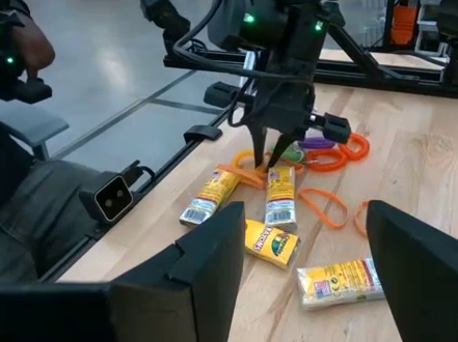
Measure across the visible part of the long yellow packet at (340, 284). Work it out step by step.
Real size ≈ 3.3 cm
Edge pixels: (337, 263), (343, 302)
Apparent size = √((343 - 337)² + (302 - 263)²) = 39 px
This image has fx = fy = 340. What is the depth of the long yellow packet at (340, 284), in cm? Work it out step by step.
Depth = focal length × real size / apparent size = 340 × 3.3 / 39 = 28.8 cm
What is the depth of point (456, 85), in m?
0.571
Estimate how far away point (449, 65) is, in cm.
56.6
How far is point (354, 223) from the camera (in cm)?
37.5
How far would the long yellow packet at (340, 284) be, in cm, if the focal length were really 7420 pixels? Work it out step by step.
Depth = focal length × real size / apparent size = 7420 × 3.3 / 39 = 627.8 cm
